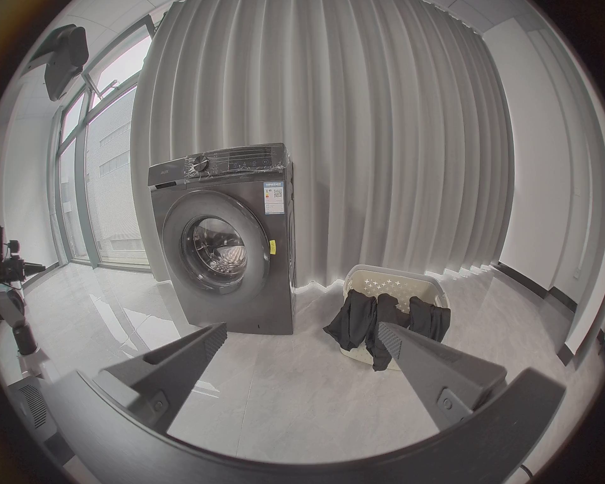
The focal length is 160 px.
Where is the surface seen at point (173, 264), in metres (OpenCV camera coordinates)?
(-0.552, 0.098, 0.590)

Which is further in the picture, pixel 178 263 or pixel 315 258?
pixel 315 258

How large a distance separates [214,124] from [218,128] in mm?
49

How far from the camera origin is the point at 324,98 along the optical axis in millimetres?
767

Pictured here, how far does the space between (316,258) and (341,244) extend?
205 millimetres

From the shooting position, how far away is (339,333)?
558mm

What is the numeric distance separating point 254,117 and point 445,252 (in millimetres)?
1730

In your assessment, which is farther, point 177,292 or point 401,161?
point 401,161

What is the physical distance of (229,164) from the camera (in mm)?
498

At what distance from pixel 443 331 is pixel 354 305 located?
0.307 m

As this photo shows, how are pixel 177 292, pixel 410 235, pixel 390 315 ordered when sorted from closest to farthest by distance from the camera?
pixel 390 315
pixel 177 292
pixel 410 235

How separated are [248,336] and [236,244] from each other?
18.94 inches

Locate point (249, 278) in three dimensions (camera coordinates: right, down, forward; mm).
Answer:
(-201, 139, 596)

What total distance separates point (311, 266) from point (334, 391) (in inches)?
30.71

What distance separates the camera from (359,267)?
0.724m

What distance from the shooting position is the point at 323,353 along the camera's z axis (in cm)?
65.9

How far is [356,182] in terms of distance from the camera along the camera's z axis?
3.136ft

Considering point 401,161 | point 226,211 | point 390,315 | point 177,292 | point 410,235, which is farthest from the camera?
point 410,235

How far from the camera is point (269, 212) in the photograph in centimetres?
55.7

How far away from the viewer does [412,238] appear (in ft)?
3.421

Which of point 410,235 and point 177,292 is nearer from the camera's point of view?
point 177,292

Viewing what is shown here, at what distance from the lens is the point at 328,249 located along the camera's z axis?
1044 mm

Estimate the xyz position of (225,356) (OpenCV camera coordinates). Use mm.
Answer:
(-358, 531, 622)
